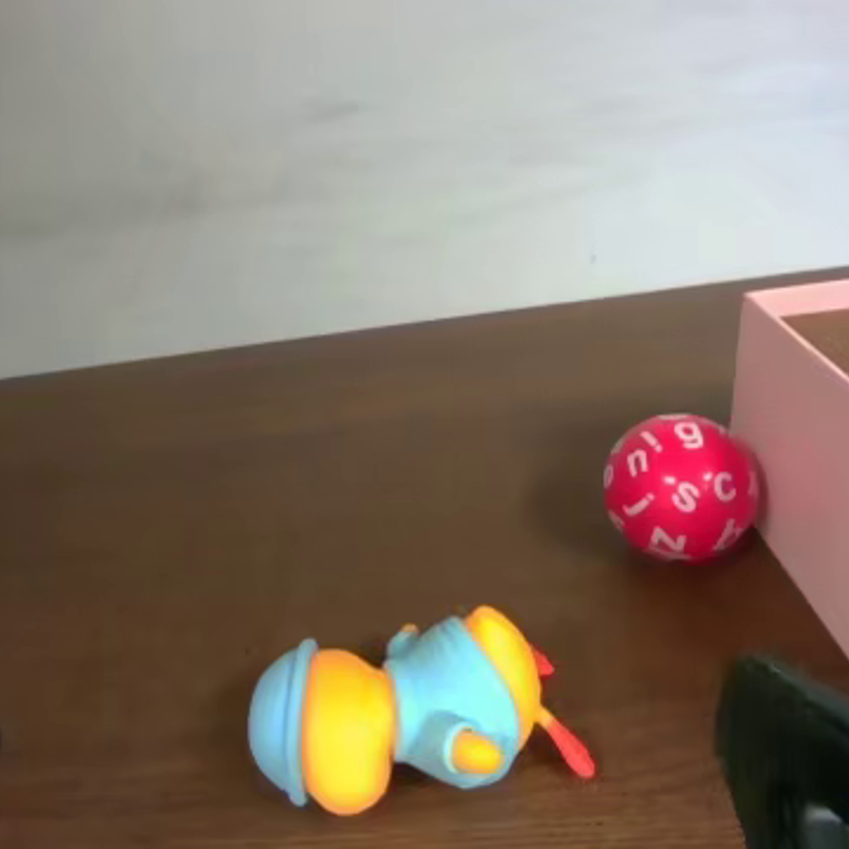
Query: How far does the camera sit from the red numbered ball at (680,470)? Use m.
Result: Roughly 0.318 m.
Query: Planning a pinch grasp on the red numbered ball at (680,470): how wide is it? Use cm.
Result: Roughly 6.3 cm.
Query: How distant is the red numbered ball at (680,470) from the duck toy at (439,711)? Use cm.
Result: Roughly 14.8 cm.
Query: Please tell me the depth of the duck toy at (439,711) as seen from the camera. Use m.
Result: Roughly 0.249 m.
